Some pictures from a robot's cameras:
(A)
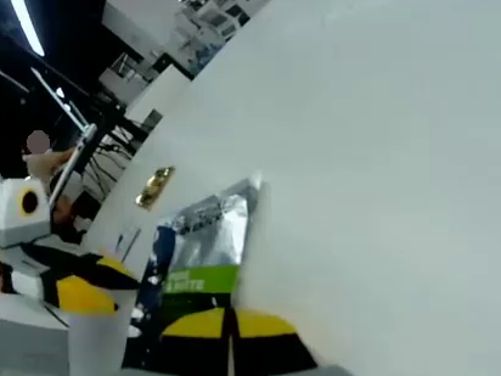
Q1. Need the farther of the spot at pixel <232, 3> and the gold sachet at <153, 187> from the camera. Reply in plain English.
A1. The farther one is the spot at pixel <232, 3>.

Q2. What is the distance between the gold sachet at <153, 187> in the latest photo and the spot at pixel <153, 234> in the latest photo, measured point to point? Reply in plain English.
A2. It's about 4.0 in.

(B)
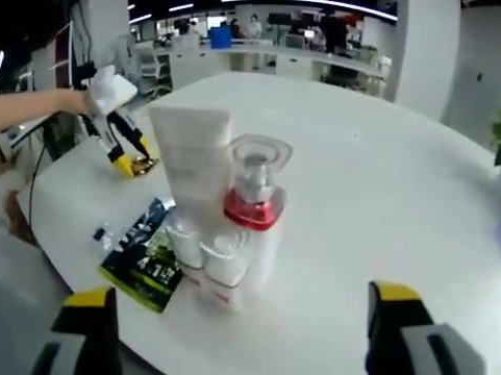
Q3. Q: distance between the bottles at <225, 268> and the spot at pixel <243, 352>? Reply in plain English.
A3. About 4.3 in, straight-line.

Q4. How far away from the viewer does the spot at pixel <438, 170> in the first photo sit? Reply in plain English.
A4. Approximately 3.5 in.

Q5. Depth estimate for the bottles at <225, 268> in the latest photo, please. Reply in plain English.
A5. Close to 5.5 in.

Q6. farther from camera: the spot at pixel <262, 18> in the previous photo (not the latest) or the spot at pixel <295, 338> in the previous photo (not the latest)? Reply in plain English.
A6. The spot at pixel <262, 18> in the previous photo (not the latest).

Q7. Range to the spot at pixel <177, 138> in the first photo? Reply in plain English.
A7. That's 15.0 in.

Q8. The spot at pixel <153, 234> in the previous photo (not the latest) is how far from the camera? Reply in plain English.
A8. Around 9.5 in.

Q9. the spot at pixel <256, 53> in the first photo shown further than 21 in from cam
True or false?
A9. False.

